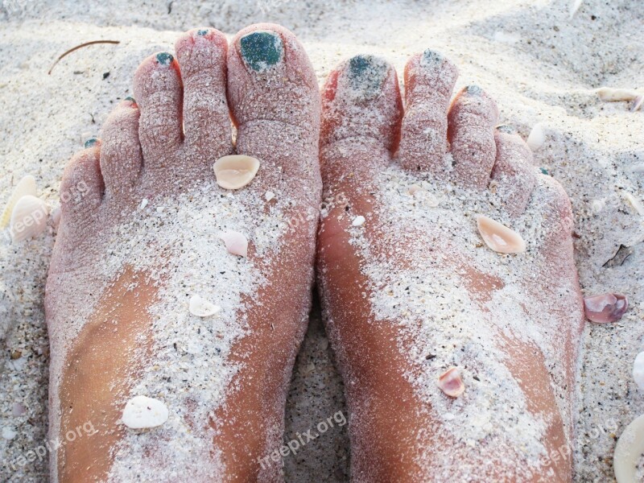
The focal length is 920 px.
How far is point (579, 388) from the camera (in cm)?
27.9
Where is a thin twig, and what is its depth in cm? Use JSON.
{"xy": [77, 48], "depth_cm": 37.2}
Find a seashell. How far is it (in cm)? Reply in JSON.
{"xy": [499, 236], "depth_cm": 29.2}
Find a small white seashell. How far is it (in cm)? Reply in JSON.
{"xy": [28, 218], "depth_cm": 30.1}
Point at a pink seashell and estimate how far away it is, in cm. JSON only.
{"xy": [605, 307], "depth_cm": 29.0}
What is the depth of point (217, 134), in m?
0.30
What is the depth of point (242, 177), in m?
0.29
